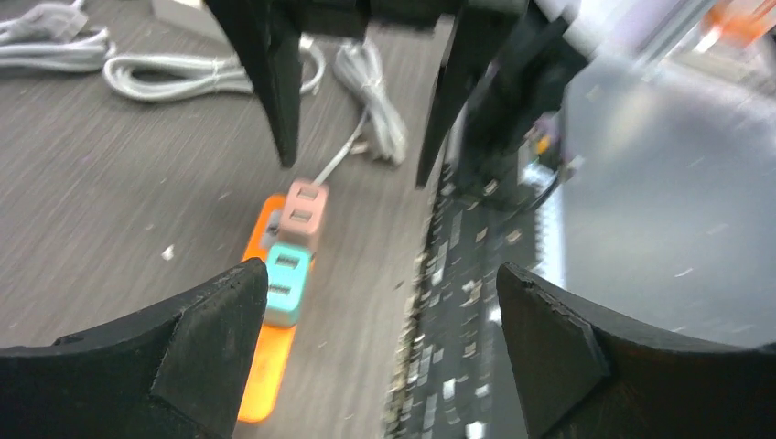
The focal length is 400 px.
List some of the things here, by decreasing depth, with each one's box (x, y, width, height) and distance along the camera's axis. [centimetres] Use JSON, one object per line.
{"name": "coiled white cable", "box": [333, 39, 74, 126], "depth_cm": 42.6}
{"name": "coiled white cable", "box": [102, 36, 224, 66], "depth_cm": 38.4}
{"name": "coiled white cable", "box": [0, 0, 115, 73], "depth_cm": 34.0}
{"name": "pink block", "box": [278, 179, 50, 75], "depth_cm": 25.6}
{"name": "orange tray", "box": [238, 194, 58, 229], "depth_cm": 25.2}
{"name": "teal block", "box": [264, 242, 48, 85], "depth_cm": 23.4}

